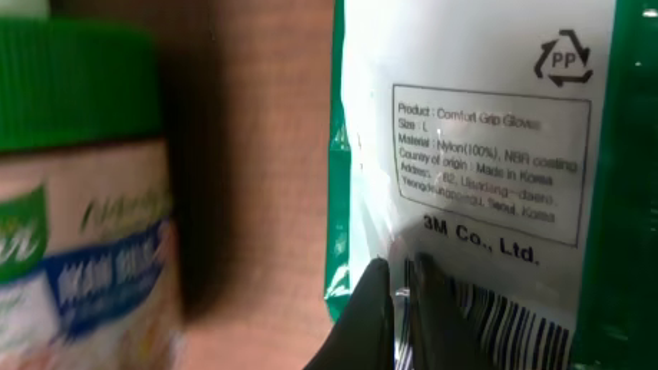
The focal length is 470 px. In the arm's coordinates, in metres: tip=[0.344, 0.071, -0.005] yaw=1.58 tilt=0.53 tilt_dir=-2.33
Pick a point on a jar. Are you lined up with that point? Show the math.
Jar: pixel (59, 270)
Where the gripper would land: (394, 296)
Gap right in the picture ≈ -0.048 m
Gap up in the picture ≈ 0.010 m
Picture right, in the arm's axes = (cos(yaw), sin(yaw)) = (cos(1.58), sin(1.58)) = (-0.009, 1.000)
Picture up, in the arm's axes = (-sin(yaw), cos(yaw)) = (-1.000, -0.009)
Move = gap right * picture right + gap up * picture up = -0.048 * (-0.009, 1.000) + 0.010 * (-1.000, -0.009) = (-0.010, -0.048) m
New position = tip + move = (0.344, 0.071) + (-0.010, -0.048) = (0.334, 0.023) m
Length of the move = sqrt((-0.010)^2 + (-0.048)^2) = 0.049 m
Lined up (within 0.02 m)? 0.049 >= 0.02, so no
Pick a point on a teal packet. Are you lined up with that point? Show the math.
Teal packet: pixel (594, 45)
Where the gripper would land: (394, 296)
Gap right in the picture ≈ 0.036 m
Gap up in the picture ≈ 0.050 m
Picture right, in the arm's axes = (cos(yaw), sin(yaw)) = (cos(1.58), sin(1.58)) = (-0.009, 1.000)
Picture up, in the arm's axes = (-sin(yaw), cos(yaw)) = (-1.000, -0.009)
Move = gap right * picture right + gap up * picture up = 0.036 * (-0.009, 1.000) + 0.050 * (-1.000, -0.009) = (-0.050, 0.036) m
New position = tip + move = (0.344, 0.071) + (-0.050, 0.036) = (0.294, 0.107) m
Length of the move = sqrt((-0.050)^2 + 0.036^2) = 0.062 m
Lined up (within 0.02 m)? 0.062 >= 0.02, so no
